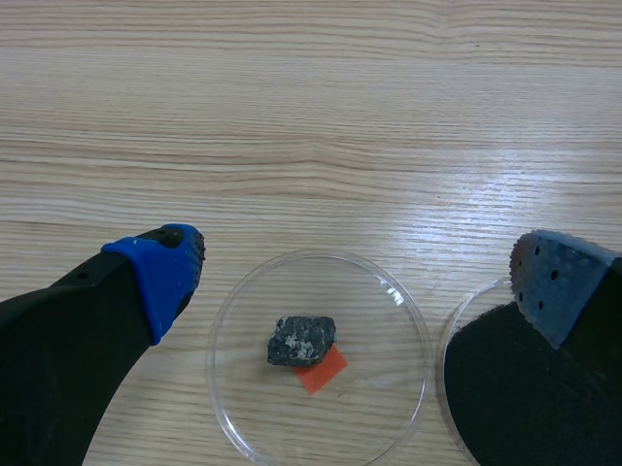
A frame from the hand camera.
Query: what depth is the spot at column 356, row 107 at
Result: 21.2 centimetres
Query: Next: depth of the spot at column 512, row 61 minus depth of the spot at column 157, row 360.
Result: 5.0 centimetres
Query: checking depth order, the spot at column 453, row 25 or the spot at column 399, row 287 nearer the camera?
Result: The spot at column 399, row 287
